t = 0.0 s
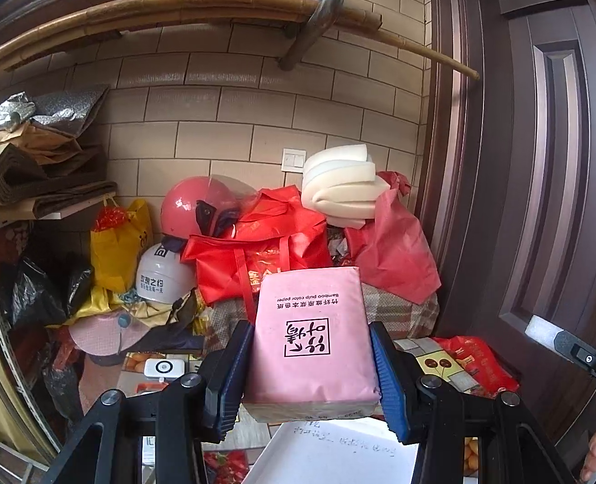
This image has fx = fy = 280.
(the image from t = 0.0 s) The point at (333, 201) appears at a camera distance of 0.817 meters.
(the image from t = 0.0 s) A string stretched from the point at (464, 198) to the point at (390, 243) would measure 0.328 meters.
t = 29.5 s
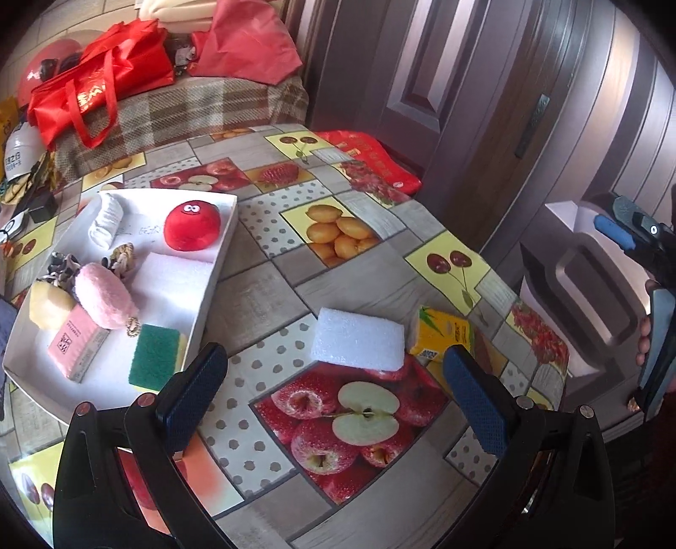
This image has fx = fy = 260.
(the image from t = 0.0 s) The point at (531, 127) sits 0.659 meters from the camera.
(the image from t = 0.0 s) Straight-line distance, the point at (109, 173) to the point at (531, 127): 1.524 meters.
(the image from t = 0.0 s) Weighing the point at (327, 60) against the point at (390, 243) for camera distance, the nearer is the point at (390, 243).
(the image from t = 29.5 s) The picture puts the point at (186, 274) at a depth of 0.243 meters.
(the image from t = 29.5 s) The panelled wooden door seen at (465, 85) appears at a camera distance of 0.456 meters.
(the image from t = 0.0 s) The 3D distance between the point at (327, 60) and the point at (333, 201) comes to 0.601 meters.
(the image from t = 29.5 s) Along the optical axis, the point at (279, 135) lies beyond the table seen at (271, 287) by 0.245 meters.
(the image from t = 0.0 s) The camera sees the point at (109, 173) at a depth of 0.854 meters.
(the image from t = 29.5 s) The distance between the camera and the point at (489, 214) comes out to 0.457 meters.
